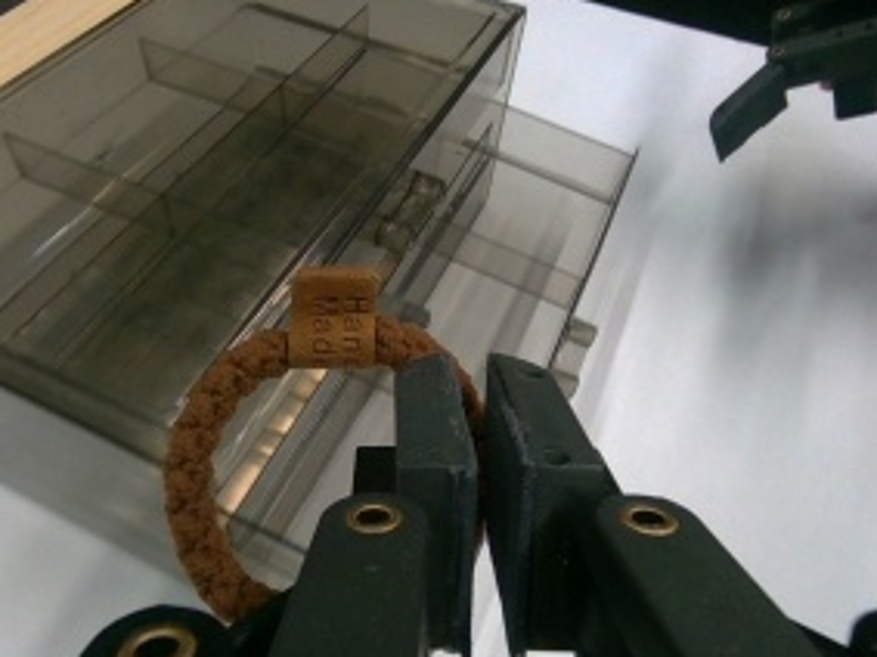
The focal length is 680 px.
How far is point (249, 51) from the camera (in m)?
0.272
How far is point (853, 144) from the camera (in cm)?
41.3
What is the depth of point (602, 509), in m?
0.073
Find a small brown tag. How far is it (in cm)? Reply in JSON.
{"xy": [333, 289], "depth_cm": 10.0}
